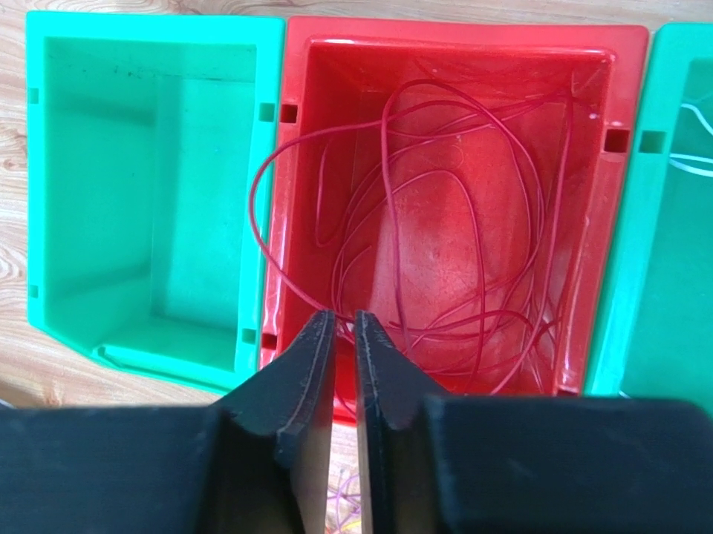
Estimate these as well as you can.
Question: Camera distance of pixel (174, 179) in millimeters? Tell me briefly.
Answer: That's 277 mm.

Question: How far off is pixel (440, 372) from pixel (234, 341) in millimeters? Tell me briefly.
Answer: Looks like 116 mm.

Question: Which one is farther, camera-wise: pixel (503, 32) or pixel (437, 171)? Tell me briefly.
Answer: Pixel (437, 171), by depth.

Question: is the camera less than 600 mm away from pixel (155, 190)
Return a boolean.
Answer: true

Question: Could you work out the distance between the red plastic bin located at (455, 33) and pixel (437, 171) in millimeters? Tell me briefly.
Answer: Around 87 mm.

